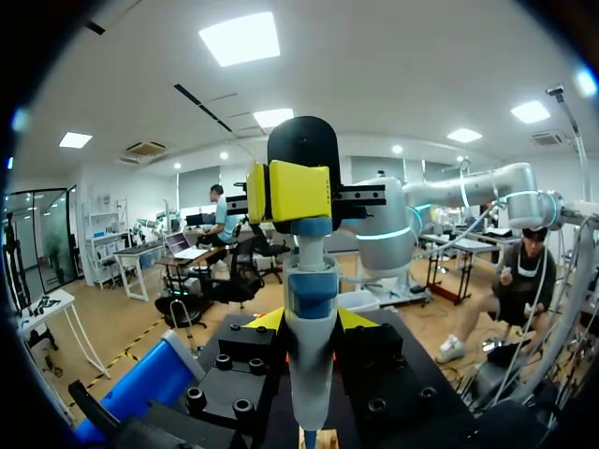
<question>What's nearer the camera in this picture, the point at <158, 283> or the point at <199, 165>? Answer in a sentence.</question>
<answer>Of the point at <158, 283> and the point at <199, 165>, the shallower in depth is the point at <158, 283>.</answer>
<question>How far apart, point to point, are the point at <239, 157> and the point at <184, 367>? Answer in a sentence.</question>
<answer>Between the point at <239, 157> and the point at <184, 367>, the distance is 5.17 meters.</answer>
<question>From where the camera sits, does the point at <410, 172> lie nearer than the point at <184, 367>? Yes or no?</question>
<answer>No</answer>
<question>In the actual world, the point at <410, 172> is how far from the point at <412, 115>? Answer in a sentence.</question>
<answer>The straight-line distance between the point at <410, 172> and the point at <412, 115> is 3.18 meters.</answer>
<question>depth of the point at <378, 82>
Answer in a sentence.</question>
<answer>From the viewpoint of this photo, the point at <378, 82> is 1.73 meters away.</answer>
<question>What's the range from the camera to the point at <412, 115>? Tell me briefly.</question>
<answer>The point at <412, 115> is at a depth of 2.49 meters.</answer>
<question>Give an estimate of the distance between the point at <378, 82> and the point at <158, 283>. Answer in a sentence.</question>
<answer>The vector from the point at <378, 82> to the point at <158, 283> has a length of 4.53 meters.</answer>
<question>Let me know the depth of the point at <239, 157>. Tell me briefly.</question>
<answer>The depth of the point at <239, 157> is 4.61 meters.</answer>
